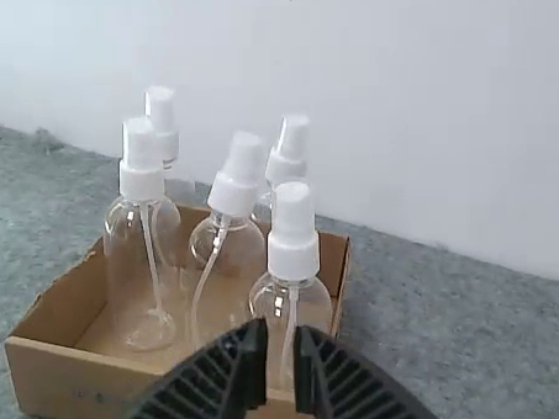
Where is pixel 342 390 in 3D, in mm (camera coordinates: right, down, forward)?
(12, 34, 104)

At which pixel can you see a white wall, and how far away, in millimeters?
(472, 75), 430 millimeters

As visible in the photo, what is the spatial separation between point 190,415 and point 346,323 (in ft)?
1.02

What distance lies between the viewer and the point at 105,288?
38.0 cm

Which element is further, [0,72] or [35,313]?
[0,72]

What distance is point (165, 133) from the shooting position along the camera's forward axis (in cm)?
34.0

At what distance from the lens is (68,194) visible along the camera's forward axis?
511 millimetres

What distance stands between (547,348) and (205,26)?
1.252 ft

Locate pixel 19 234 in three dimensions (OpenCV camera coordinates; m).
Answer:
(-0.201, 0.020, 0.449)

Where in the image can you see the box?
(88, 391)

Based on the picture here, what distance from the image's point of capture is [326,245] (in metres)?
0.39

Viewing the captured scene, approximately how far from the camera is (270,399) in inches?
10.22

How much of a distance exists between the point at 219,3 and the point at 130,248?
25.7 centimetres

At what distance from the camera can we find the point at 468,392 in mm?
345

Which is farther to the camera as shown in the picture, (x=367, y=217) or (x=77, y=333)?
(x=367, y=217)

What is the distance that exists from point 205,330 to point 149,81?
0.28m

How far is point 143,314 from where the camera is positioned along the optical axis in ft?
1.18

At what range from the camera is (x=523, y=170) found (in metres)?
0.45

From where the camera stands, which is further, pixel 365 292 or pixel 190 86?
pixel 190 86
